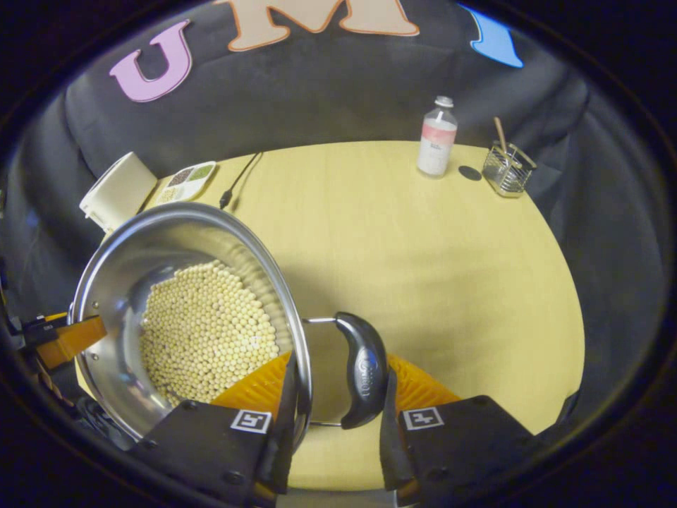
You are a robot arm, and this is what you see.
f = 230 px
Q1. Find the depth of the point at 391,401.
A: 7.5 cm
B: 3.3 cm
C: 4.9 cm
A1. A

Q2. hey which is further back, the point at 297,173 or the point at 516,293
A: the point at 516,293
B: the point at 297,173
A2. B

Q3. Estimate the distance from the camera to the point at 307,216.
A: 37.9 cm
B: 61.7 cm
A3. A

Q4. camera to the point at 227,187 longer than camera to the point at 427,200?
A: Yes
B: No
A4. A

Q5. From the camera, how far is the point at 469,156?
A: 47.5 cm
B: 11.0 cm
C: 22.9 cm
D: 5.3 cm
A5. A

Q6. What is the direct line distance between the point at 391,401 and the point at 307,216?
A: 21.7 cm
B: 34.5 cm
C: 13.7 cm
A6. B

